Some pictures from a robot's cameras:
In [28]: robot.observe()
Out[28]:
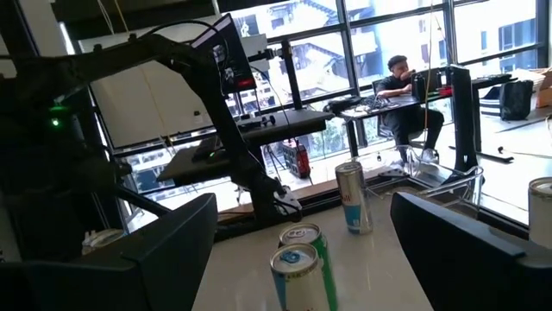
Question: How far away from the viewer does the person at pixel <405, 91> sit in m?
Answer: 2.80 meters

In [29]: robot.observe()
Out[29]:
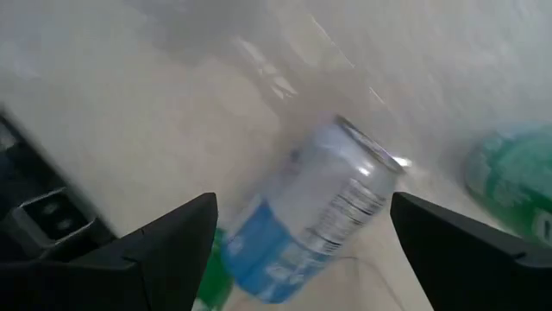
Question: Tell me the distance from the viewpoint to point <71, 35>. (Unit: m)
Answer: 0.23 meters

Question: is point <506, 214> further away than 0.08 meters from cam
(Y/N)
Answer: Y

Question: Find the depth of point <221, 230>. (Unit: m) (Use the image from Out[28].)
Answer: 0.65 meters

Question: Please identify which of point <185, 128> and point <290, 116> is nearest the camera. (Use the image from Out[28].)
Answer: point <290, 116>

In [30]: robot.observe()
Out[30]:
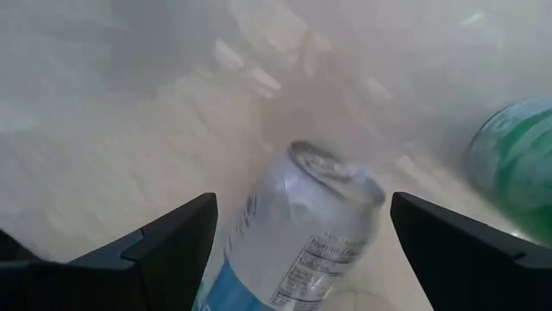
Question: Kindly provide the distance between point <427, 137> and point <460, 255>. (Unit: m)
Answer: 0.11 meters

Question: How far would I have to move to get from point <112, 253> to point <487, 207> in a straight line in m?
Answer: 0.19 meters

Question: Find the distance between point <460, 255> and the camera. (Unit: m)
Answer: 0.07 meters

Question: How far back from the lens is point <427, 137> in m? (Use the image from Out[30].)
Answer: 0.16 meters

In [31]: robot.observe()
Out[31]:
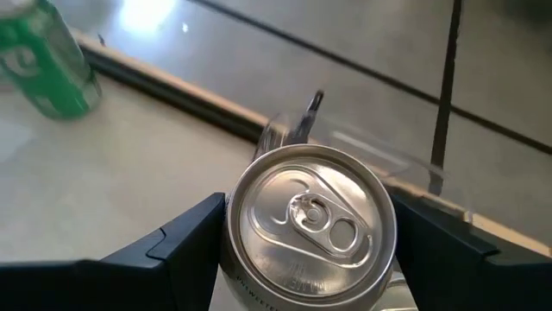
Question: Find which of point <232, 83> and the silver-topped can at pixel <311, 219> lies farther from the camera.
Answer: point <232, 83>

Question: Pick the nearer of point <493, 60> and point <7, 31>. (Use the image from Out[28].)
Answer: point <7, 31>

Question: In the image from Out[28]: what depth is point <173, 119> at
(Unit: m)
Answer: 2.96 meters

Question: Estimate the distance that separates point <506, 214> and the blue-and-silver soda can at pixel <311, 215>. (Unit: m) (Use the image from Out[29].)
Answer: 0.09 meters

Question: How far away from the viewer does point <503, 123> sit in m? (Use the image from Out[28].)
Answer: 3.76 meters

